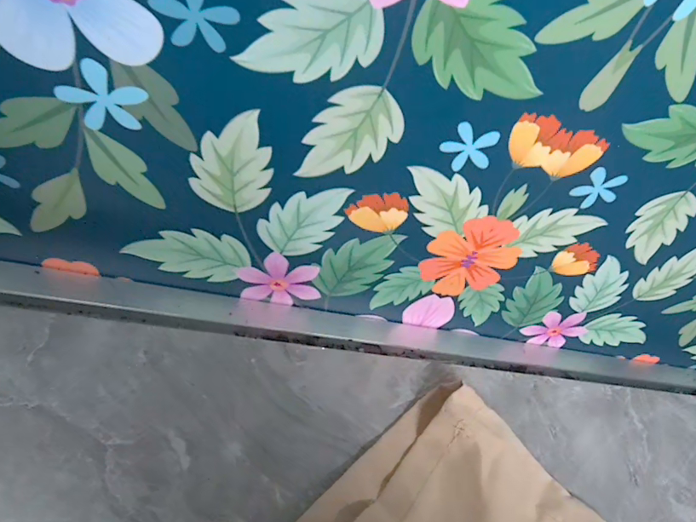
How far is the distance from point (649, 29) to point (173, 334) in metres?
0.316

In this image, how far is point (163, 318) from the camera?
1.302ft

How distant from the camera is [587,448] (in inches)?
17.37

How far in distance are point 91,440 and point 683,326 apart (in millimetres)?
485

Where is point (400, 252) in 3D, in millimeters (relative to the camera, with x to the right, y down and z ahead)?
(38, -3, 403)

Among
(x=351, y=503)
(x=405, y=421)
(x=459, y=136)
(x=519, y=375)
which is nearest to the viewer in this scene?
(x=459, y=136)

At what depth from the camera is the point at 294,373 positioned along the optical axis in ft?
1.301

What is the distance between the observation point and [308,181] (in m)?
0.353

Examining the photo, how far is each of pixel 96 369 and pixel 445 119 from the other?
245mm

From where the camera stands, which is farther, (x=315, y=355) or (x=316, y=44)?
(x=315, y=355)

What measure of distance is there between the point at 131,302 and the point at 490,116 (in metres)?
0.253

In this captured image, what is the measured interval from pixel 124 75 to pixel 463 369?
0.290 m

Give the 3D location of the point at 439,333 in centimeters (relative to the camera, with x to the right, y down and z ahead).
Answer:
(7.7, 5.9, 47.2)

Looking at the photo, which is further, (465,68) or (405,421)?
(405,421)

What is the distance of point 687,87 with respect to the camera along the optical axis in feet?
1.000

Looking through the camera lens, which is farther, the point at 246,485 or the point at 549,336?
the point at 549,336

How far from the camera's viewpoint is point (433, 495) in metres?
0.378

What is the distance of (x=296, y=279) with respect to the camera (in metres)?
0.421

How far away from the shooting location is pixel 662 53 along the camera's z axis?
0.290 meters

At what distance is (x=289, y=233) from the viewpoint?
1.266 ft

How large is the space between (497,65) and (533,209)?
10.8cm

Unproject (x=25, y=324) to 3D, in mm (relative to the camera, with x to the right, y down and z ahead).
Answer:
(-187, 39, 360)

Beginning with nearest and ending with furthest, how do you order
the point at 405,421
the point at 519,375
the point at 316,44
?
the point at 316,44
the point at 405,421
the point at 519,375
